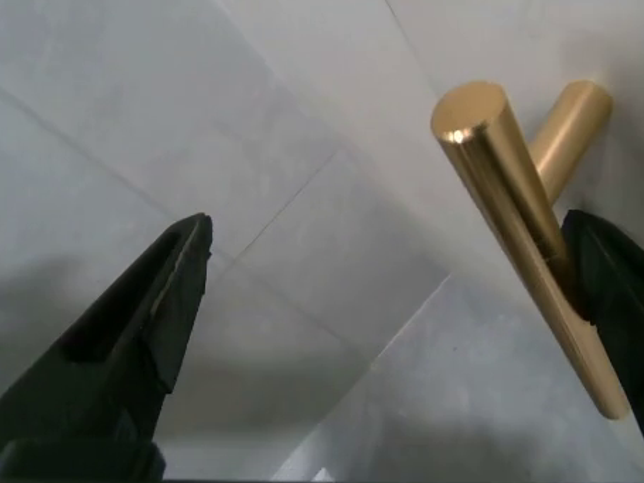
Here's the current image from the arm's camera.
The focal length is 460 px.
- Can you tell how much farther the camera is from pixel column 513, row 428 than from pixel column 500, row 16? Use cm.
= 51.8
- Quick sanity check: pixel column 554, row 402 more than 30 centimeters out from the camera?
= Yes
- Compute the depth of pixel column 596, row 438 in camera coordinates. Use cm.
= 61.6
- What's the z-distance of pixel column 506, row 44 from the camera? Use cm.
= 18.6
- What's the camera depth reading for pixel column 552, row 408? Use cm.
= 66.9
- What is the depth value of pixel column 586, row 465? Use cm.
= 61.0
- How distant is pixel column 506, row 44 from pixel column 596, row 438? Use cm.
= 63.2
